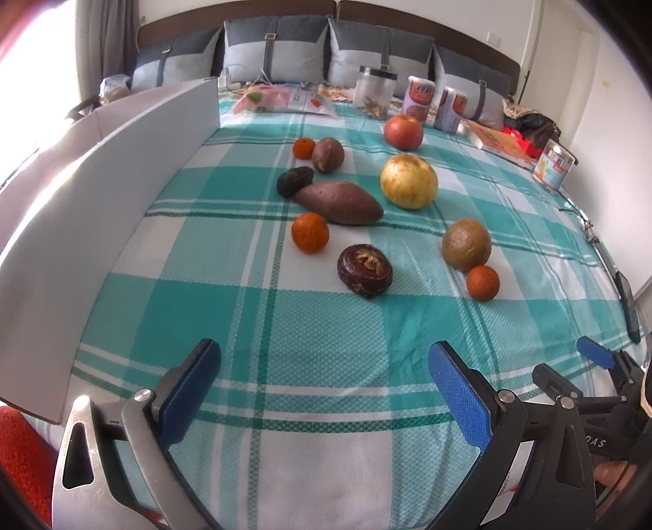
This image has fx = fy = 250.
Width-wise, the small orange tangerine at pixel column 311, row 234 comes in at 31 millimetres.
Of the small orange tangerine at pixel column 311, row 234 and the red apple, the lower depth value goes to the small orange tangerine.
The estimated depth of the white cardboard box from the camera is 176 millimetres.
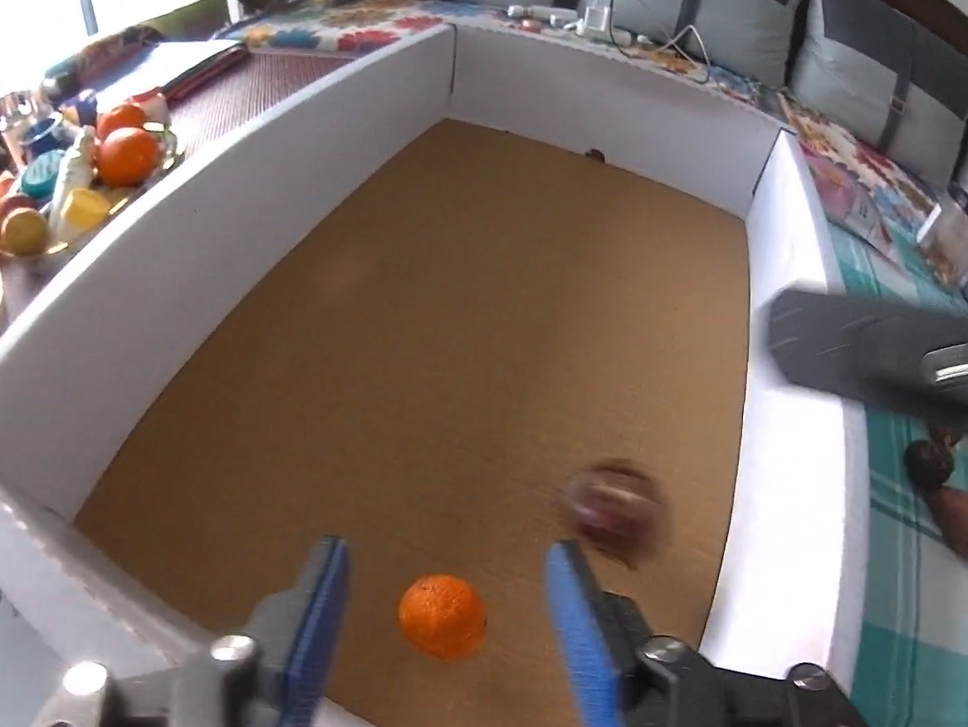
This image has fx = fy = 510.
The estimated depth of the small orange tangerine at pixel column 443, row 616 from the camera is 168 millimetres.
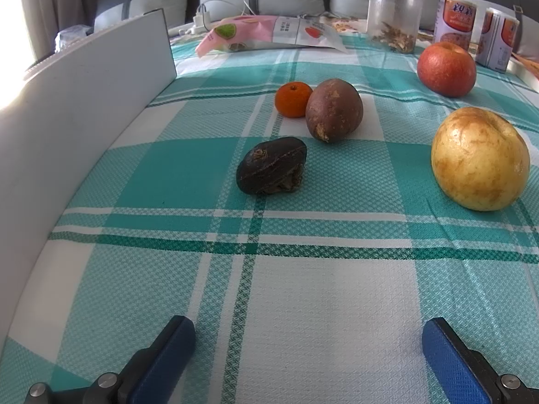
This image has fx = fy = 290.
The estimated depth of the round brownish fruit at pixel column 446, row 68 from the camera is 225 millimetres.
